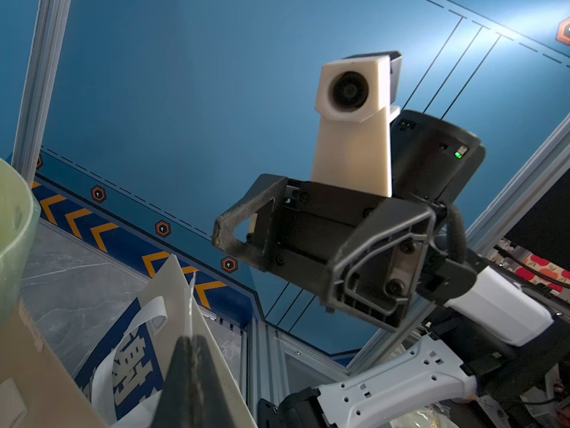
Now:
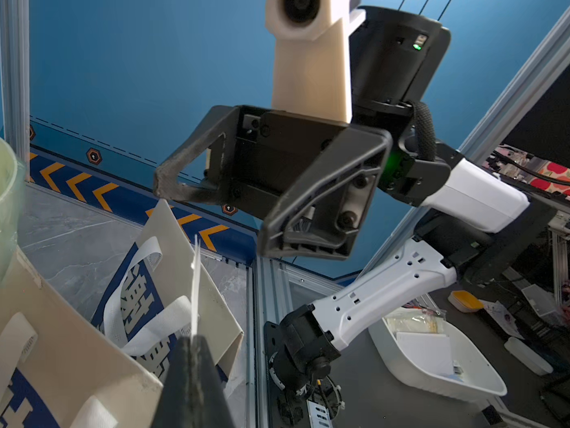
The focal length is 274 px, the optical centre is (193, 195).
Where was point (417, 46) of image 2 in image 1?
[458, 154]
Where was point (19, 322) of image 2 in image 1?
[9, 391]
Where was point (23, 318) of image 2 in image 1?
[14, 386]
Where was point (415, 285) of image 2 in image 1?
[432, 388]
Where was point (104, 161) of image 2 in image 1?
[108, 200]
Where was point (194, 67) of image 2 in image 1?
[211, 125]
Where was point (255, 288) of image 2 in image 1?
[249, 356]
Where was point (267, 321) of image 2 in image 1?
[261, 398]
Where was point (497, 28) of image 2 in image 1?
[497, 131]
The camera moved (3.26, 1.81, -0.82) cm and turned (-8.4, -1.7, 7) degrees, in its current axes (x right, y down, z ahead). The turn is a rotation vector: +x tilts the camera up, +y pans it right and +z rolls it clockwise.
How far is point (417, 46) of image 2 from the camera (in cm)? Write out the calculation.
Match in image 1: (458, 154)
Lens distortion: small, but non-square pixels can throw off triangulation
Depth by eye ≈ 18.4 cm
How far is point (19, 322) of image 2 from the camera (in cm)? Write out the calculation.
Match in image 1: (9, 391)
Lens distortion: small, but non-square pixels can throw off triangulation
Depth by eye ≈ 22.4 cm
